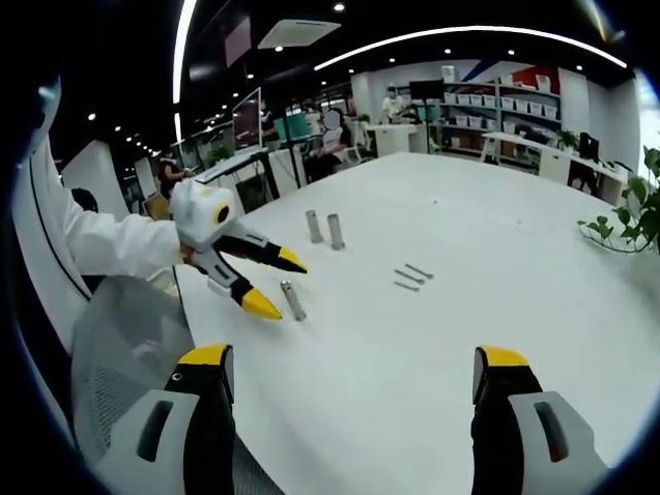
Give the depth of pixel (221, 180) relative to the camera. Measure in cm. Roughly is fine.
Close to 184 centimeters.

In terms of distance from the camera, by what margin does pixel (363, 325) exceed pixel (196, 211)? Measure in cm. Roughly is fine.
I'd say 4 centimeters.

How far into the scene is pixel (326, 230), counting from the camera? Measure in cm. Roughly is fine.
48 centimeters from the camera.

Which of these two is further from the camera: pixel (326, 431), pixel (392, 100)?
Pixel (392, 100) is the more distant one.

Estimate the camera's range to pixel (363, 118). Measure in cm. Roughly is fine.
Approximately 403 centimeters.

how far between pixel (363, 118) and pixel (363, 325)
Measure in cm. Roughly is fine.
Around 475 centimeters, point to point.

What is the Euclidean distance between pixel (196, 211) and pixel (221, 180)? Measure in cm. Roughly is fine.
About 195 centimeters apart.

